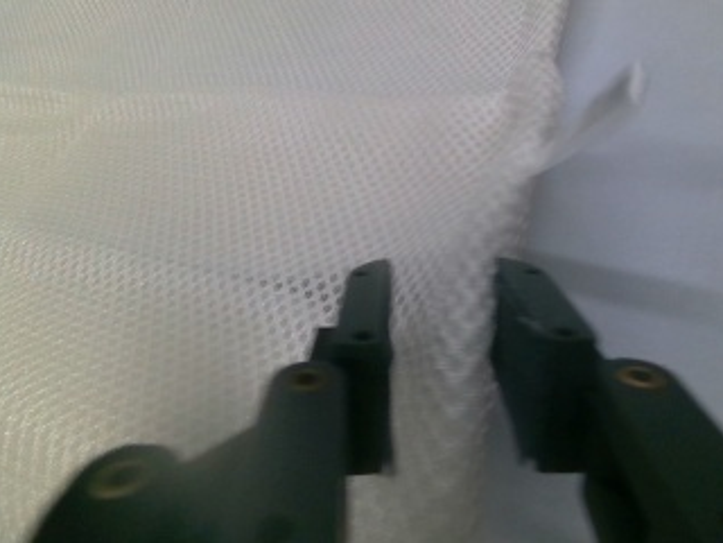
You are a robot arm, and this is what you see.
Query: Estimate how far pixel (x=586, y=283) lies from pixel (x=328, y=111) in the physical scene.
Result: 4.5 in
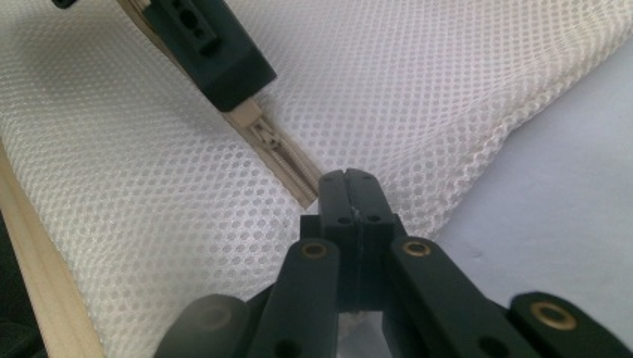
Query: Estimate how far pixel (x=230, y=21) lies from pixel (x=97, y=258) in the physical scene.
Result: 3.3 in
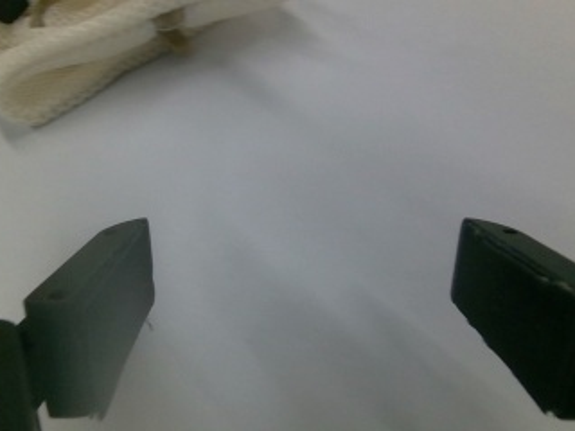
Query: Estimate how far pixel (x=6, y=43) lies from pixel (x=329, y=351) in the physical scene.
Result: 8.4 in
